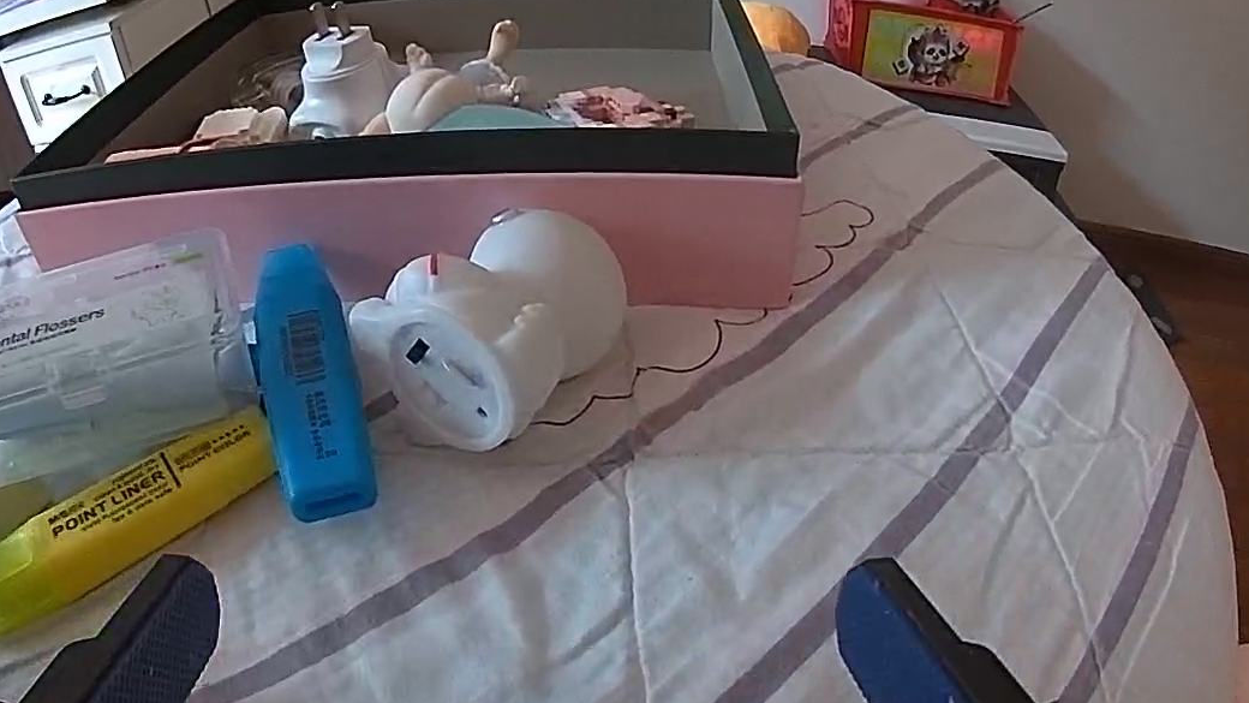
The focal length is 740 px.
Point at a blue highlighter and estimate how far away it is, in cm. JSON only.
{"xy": [311, 381], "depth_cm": 18.0}
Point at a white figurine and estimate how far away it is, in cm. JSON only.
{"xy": [501, 339], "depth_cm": 16.3}
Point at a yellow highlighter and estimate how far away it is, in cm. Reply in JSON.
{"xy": [117, 513], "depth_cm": 16.6}
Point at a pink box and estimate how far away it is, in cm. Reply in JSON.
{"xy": [417, 225], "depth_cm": 22.0}
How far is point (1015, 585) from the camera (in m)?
0.139
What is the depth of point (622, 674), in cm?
14.0
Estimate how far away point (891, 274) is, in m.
0.228
